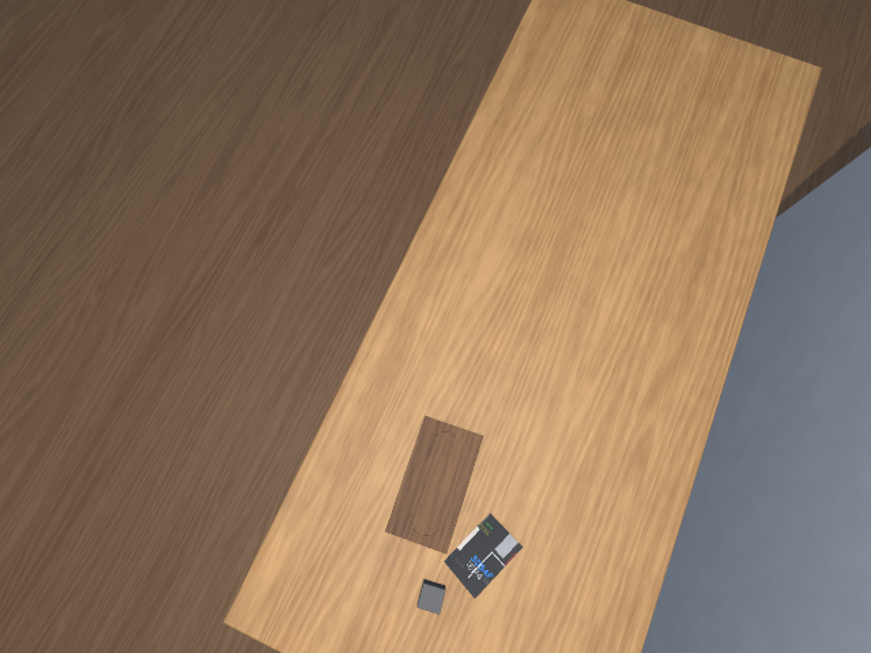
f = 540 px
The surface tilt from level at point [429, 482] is 0 deg.
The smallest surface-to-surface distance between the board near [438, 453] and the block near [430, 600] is 3.9cm.
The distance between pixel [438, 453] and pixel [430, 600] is 18.2cm.
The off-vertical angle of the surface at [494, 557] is 64 deg.
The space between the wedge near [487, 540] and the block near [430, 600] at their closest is 1.9cm.
